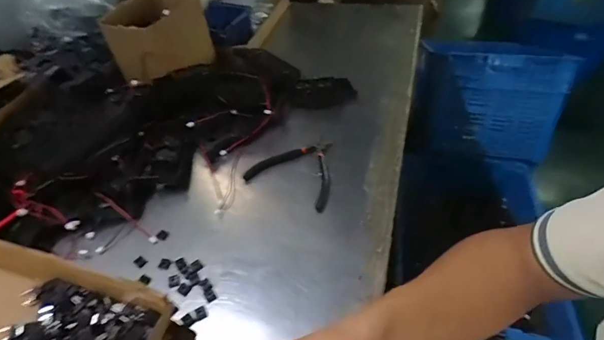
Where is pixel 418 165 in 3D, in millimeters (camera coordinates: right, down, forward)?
(418, -14, 1340)

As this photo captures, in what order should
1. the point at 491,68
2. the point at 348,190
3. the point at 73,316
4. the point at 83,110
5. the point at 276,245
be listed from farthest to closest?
1. the point at 491,68
2. the point at 83,110
3. the point at 348,190
4. the point at 276,245
5. the point at 73,316

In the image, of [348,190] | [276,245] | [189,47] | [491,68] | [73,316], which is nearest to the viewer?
[73,316]

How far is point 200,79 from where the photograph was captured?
672 mm

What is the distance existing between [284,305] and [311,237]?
3.69 inches

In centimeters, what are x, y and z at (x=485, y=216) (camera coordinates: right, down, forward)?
(72.6, 18.6, 148.4)

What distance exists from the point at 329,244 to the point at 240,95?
1.041 feet

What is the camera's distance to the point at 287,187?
0.531m

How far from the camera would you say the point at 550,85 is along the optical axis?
1.060 m

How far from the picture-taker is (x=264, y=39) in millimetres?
982

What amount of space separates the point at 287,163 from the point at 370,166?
12.4 centimetres

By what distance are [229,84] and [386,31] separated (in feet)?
1.666

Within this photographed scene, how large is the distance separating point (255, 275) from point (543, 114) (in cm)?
109.8

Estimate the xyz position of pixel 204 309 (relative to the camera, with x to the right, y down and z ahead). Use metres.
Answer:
(-0.107, 0.153, 0.409)

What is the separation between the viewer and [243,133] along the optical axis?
2.038 ft

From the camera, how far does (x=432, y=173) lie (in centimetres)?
135.6

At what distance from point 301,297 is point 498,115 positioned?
99.2 centimetres

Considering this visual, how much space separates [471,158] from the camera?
126.7cm

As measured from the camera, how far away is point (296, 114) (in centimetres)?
65.2

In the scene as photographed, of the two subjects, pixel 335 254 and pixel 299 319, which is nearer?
pixel 299 319

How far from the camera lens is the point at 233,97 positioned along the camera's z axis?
64.8cm

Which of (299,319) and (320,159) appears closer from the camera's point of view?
(299,319)
